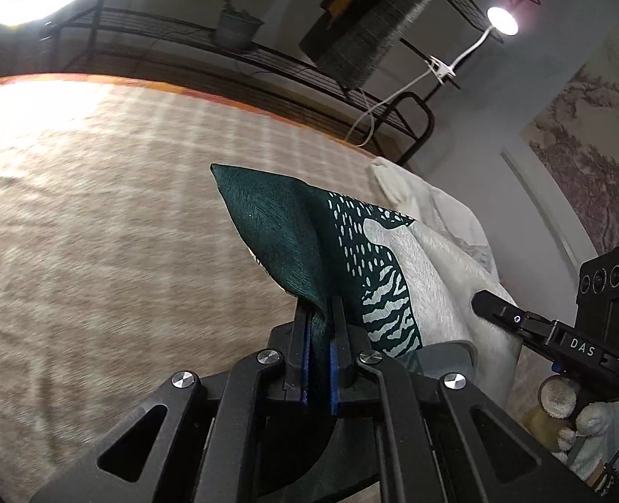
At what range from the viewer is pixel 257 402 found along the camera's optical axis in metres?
0.07

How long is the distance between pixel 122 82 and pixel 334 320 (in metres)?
0.40

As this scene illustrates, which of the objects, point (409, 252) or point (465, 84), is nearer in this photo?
point (409, 252)

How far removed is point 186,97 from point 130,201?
196 mm

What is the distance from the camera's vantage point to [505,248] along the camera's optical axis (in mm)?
953

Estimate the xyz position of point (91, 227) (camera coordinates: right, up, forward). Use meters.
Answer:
(-0.173, 0.016, 0.164)

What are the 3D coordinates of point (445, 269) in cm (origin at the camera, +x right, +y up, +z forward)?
(9.7, -1.4, 17.8)

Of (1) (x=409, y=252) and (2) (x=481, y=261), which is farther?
(2) (x=481, y=261)

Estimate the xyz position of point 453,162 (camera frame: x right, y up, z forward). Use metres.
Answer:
(0.761, 0.464, 1.246)

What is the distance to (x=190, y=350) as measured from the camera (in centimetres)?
16.4

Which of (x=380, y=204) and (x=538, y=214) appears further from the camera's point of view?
(x=538, y=214)

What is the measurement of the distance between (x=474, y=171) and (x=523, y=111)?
41.8 cm

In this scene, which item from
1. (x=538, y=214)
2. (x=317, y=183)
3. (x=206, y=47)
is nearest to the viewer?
(x=317, y=183)

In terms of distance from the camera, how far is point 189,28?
25.36 inches

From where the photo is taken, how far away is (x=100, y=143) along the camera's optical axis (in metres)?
0.20

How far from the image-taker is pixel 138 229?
18.7 centimetres

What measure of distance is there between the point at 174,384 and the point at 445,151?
1.57m

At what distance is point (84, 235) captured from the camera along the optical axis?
158 millimetres

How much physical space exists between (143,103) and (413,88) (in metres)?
1.52

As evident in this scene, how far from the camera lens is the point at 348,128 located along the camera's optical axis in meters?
1.23

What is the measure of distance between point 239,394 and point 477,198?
134.9cm

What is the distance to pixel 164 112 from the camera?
266 millimetres

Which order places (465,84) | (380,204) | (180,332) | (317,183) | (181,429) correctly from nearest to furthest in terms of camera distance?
1. (181,429)
2. (180,332)
3. (317,183)
4. (380,204)
5. (465,84)
